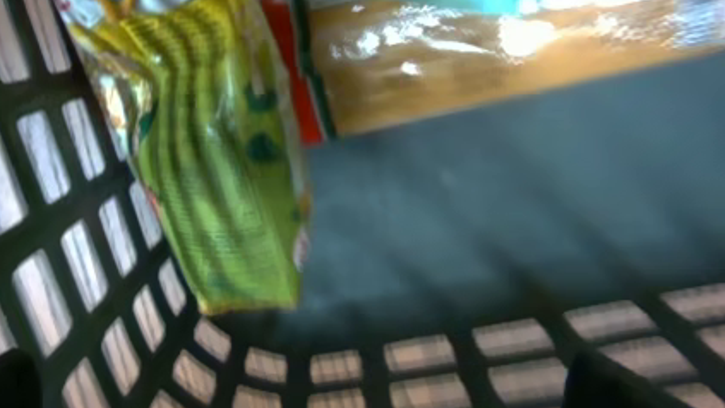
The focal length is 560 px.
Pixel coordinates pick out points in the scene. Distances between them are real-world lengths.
Going straight from the spot at pixel (516, 251) to the spot at pixel (489, 294) covers 2cm.
From the spot at pixel (552, 398) to the spot at pixel (269, 391) it is 10cm.
The spot at pixel (516, 251) is at a depth of 24cm.
The spot at pixel (398, 167) is at a depth of 23cm.
